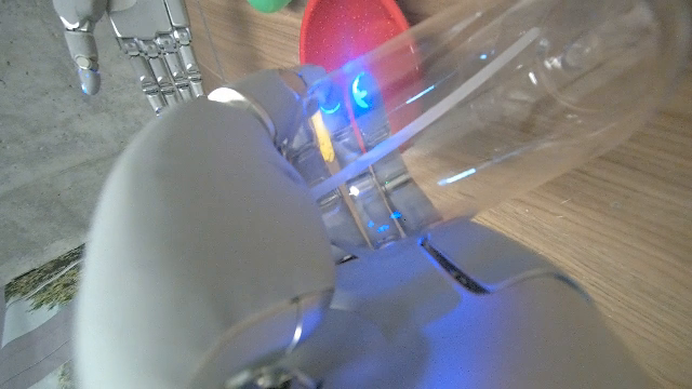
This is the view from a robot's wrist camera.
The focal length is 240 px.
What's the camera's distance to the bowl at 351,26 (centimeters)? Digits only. 26.9
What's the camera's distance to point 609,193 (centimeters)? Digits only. 18.2
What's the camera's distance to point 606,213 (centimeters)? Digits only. 18.8
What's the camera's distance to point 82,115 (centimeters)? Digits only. 69.2
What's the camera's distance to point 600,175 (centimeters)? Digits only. 18.1
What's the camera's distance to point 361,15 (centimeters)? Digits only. 25.7
